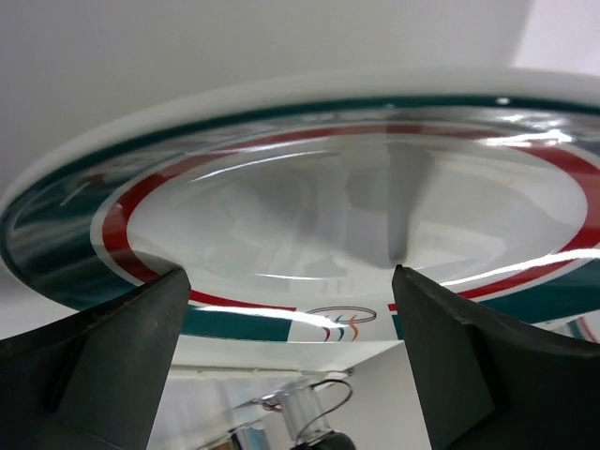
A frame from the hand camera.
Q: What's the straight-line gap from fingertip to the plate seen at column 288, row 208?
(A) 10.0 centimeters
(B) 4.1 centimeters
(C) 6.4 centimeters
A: B
